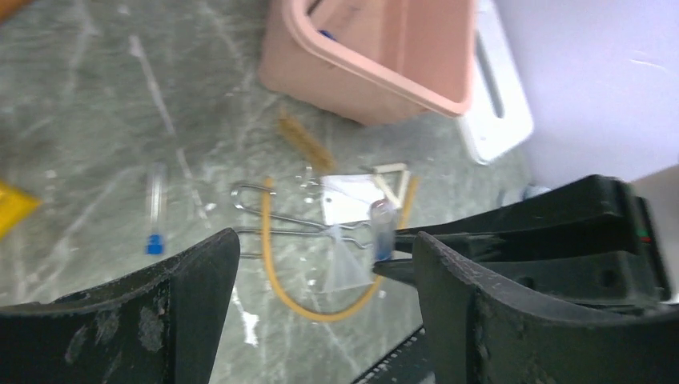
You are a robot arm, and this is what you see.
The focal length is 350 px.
If the amber rubber tube at (270, 270) tows the held vial at (381, 226) behind it, which way is the pair heading in the image, right or left?
Answer:
left
Would `dist(the held vial at (381, 226)) > dist(the triangle at (394, 181))` evaluate to true, with dist measured from the camera?
Answer:
no
After rotating this photo by 180 degrees, is the amber rubber tube at (270, 270) to the right or left of the held vial at (381, 226)?
Answer:
right
Relative to the gripper, which way, right or left in the camera view, is the triangle at (394, 181)'s sideways misalignment?
Answer:
right
If a plan requires the triangle at (394, 181) to be right of the gripper in the camera view, is that requirement met?
Answer:
yes
